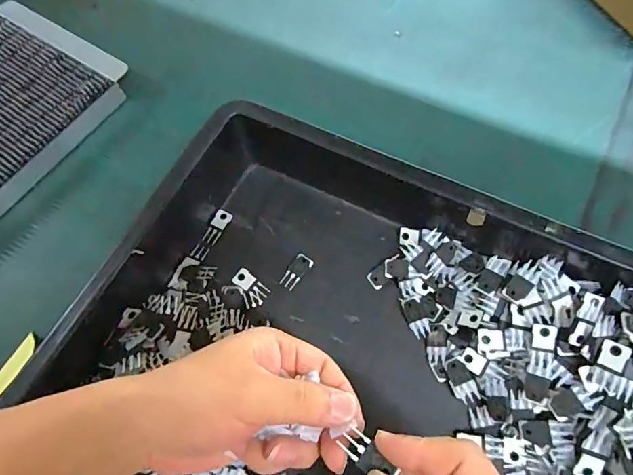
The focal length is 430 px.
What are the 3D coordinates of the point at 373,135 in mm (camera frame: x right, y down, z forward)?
(57, -101, 423)

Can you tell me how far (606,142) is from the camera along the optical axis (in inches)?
16.71

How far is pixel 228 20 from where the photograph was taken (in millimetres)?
525

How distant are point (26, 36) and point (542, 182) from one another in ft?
1.927

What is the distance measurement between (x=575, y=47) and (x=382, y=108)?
0.796ft

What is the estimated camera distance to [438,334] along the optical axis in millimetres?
345

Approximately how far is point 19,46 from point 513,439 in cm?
63.2

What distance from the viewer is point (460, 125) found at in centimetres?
44.3

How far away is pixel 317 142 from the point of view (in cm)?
40.1

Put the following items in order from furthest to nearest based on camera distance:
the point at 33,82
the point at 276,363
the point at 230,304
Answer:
the point at 33,82 → the point at 230,304 → the point at 276,363

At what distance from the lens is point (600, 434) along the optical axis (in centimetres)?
27.9

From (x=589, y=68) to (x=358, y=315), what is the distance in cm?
38.0

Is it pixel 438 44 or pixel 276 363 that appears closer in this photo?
pixel 276 363

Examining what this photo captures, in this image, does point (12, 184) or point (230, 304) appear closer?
point (230, 304)

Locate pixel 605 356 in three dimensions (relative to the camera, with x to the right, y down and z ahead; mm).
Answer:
(192, 79, 283)

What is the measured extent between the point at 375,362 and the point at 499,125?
279 millimetres

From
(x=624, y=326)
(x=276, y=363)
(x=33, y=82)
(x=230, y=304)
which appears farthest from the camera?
(x=33, y=82)

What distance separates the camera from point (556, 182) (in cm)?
40.8

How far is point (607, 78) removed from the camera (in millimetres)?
457

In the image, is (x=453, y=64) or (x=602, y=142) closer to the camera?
(x=602, y=142)

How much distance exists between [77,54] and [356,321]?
42.7 centimetres

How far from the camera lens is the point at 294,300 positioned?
1.214 feet

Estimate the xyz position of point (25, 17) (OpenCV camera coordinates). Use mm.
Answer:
(-350, -265, 513)
